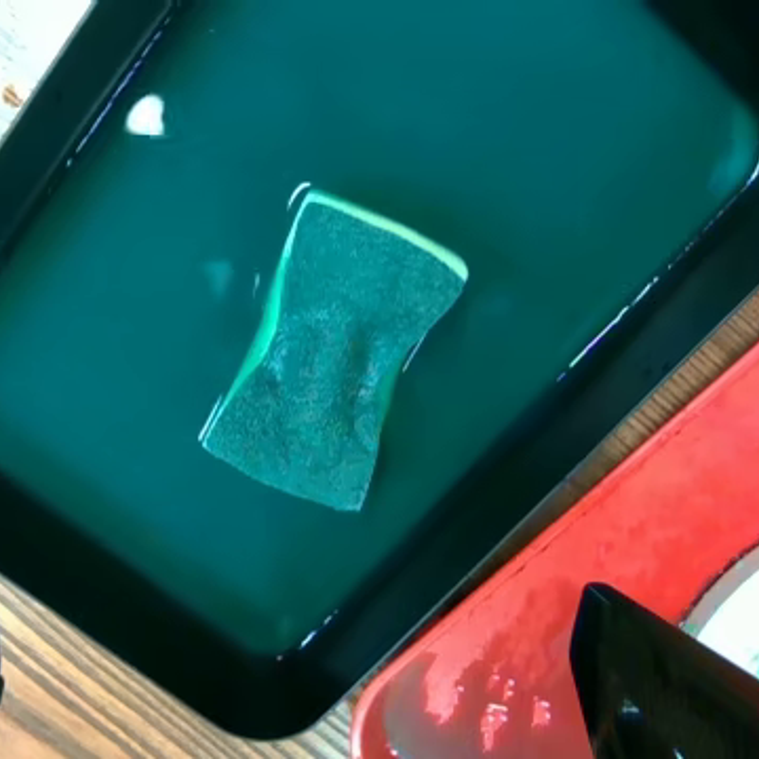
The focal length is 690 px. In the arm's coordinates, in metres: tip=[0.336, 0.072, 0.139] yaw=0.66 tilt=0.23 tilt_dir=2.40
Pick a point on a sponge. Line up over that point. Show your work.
Sponge: pixel (334, 353)
Going straight down, the gripper lands at: (297, 396)
Error right in the picture ~ 0.012 m
Error up in the picture ~ 0.015 m
Picture right, in the arm's axes = (cos(yaw), sin(yaw)) = (cos(0.66), sin(0.66)) = (0.790, 0.613)
Picture up, in the arm's axes = (-sin(yaw), cos(yaw)) = (-0.613, 0.790)
Move = error right * picture right + error up * picture up = 0.012 * (0.790, 0.613) + 0.015 * (-0.613, 0.790) = (0.000, 0.019) m
New position = tip + move = (0.336, 0.072) + (0.000, 0.019) = (0.336, 0.091) m
Length of the move = sqrt(0.000**2 + 0.019**2) = 0.019 m
Lined up to begin with (within 0.02 m)? 0.019 < 0.02, so yes
